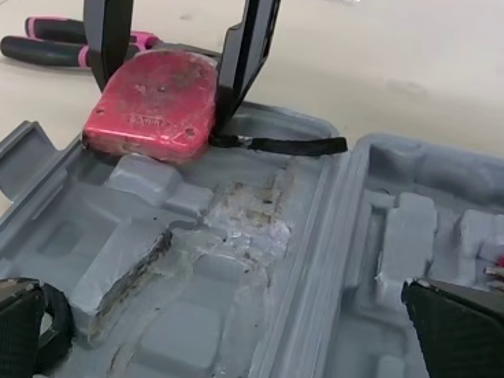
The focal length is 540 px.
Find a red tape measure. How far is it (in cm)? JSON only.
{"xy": [155, 99], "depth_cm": 26.2}
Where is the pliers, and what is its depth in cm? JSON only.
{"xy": [56, 45], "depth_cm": 36.2}
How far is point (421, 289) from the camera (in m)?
0.097
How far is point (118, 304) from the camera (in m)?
0.205
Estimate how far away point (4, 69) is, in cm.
36.1
